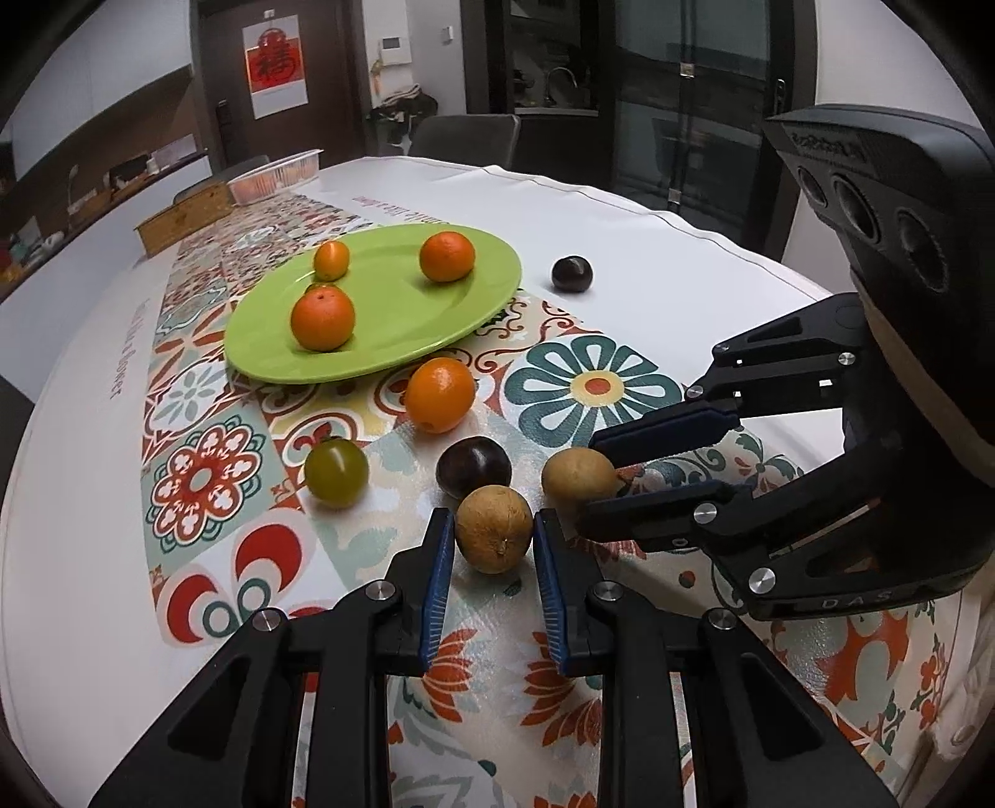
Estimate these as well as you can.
In this shot, the vertical image direction of the dark round fruit at (471, 464) with respect to the green plate at (409, 315) is down.
the depth move for the green plate at (409, 315) to reach the dark round fruit at (471, 464), relative to the camera, is closer
Toward the brown round fruit at (492, 517), the green plate at (409, 315) must move in the image in this vertical direction: down.
Along the image's vertical axis, the small orange fruit at (440, 394) is displaced from the brown round fruit at (492, 517) in this direction: up.
Pushing the green plate at (409, 315) to the small orange fruit at (440, 394) moves it, in depth from the camera, closer
Judged by distance to the camera, the brown round fruit at (492, 517) versus the green plate at (409, 315) is closer.
